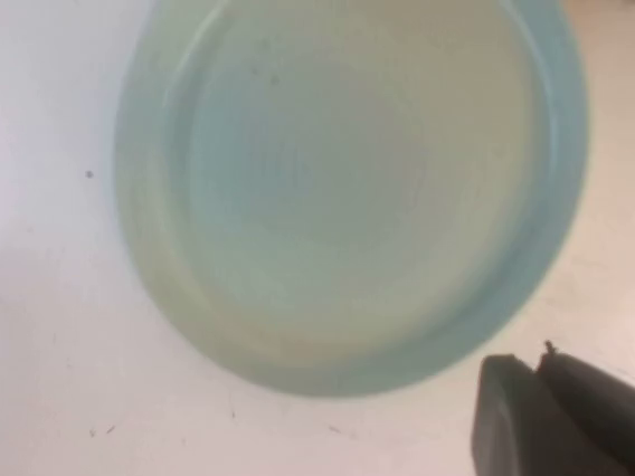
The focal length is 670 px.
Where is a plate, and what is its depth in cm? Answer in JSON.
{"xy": [350, 190], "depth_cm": 27.6}
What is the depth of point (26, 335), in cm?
36.1
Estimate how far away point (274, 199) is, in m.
0.291
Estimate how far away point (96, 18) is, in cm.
33.8
